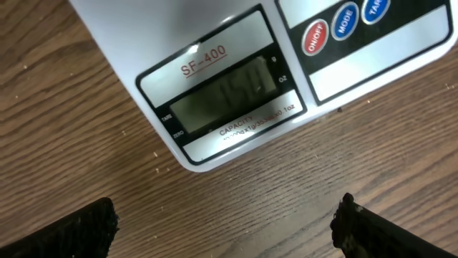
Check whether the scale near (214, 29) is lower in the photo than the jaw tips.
No.
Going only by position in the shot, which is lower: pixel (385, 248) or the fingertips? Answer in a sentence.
Pixel (385, 248) is lower in the shot.
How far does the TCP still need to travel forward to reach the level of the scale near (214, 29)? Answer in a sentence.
Moving straight along its axis, the tool tip reaches the level of the scale near (214, 29) after 0.041 m.
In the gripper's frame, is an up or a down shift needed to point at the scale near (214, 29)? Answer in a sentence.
For pointing at the scale near (214, 29), the required vertical shift in the gripper's frame is up.
